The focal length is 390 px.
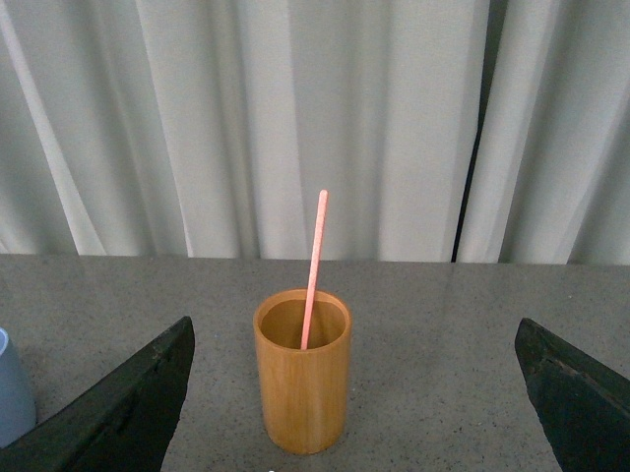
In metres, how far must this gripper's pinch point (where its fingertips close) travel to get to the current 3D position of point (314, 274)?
0.251

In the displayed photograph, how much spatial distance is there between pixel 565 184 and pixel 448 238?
0.592ft

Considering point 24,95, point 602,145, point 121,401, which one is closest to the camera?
point 121,401

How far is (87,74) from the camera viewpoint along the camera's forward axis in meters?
0.529

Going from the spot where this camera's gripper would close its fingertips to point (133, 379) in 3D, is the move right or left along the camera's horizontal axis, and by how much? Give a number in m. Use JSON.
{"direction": "left", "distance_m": 0.043}

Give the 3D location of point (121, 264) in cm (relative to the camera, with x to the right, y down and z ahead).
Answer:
(-32.5, 3.9, 65.3)

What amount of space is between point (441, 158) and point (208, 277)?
0.391 metres

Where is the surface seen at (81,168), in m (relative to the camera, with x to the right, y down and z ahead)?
(-0.355, -0.109, 0.588)

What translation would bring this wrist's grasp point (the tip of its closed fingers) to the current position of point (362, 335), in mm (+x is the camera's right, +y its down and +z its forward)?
(51, 98, 395)

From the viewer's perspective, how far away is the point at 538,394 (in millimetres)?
90

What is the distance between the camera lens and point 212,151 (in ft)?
1.868

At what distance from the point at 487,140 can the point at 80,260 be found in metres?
0.676

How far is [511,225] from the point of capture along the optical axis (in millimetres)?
639

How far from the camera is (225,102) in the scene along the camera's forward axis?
55.9 cm

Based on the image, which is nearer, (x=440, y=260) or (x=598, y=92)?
(x=598, y=92)

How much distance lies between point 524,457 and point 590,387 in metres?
0.347

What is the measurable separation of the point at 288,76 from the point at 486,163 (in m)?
0.301

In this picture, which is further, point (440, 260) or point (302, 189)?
point (440, 260)

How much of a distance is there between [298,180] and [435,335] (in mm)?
284

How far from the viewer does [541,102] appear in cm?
53.2

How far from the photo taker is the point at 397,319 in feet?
1.709

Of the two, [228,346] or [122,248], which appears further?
[122,248]

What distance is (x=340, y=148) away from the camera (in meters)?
0.567

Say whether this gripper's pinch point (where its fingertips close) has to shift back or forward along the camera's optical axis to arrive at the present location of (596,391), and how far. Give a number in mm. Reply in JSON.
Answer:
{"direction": "back", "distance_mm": 26}

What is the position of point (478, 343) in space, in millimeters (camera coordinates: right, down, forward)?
(199, 126, 477)

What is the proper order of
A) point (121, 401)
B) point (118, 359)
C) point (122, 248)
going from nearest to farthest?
point (121, 401) < point (118, 359) < point (122, 248)

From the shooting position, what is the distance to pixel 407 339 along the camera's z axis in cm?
48.7
